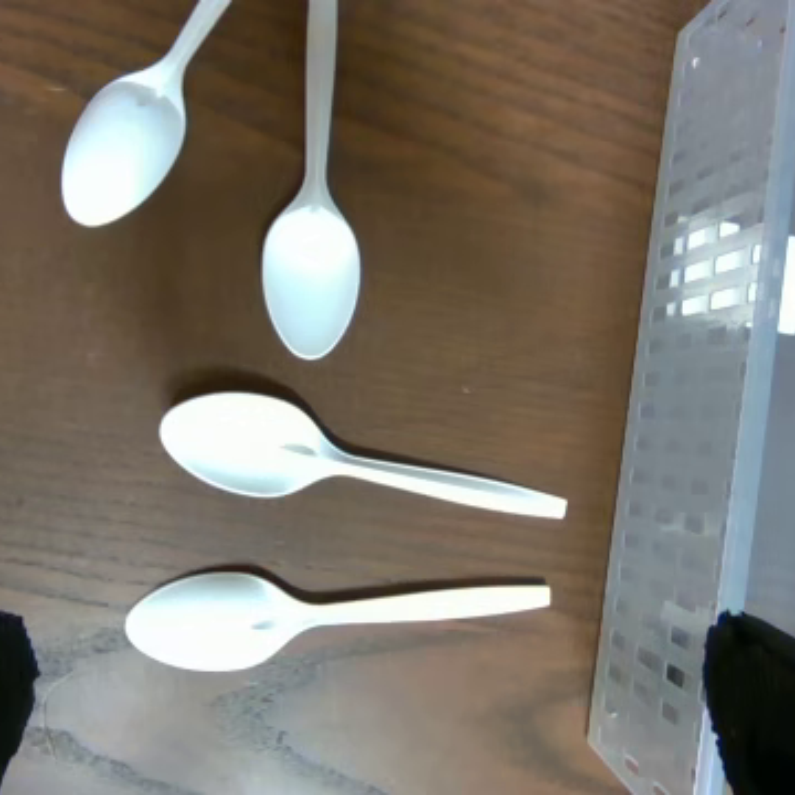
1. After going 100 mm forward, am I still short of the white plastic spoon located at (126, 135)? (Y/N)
Y
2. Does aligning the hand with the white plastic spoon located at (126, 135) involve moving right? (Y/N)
N
